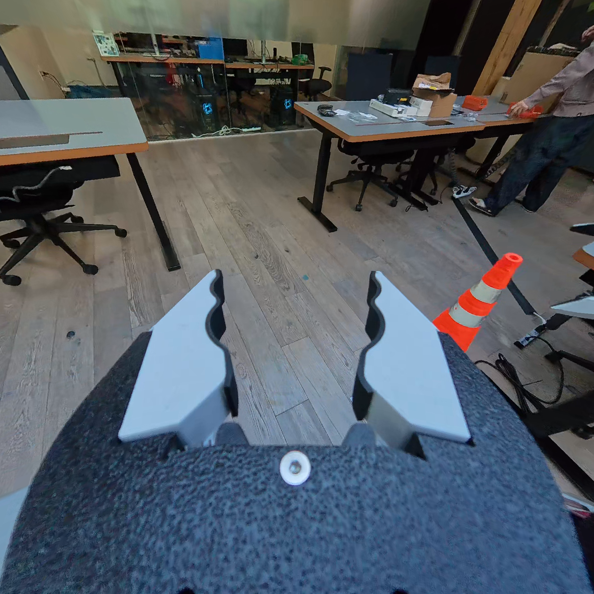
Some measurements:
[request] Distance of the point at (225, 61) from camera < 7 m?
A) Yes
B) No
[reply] A
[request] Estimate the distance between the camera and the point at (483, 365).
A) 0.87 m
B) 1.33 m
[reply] B
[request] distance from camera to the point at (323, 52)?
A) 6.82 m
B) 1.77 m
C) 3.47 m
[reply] C
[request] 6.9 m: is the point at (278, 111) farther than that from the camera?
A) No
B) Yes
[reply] A
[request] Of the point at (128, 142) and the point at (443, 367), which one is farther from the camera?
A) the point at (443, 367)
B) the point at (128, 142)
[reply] B
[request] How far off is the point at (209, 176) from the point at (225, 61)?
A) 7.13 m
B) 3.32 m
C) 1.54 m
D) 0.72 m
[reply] C
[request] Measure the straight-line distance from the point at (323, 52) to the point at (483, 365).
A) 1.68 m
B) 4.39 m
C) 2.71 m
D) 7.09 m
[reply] B
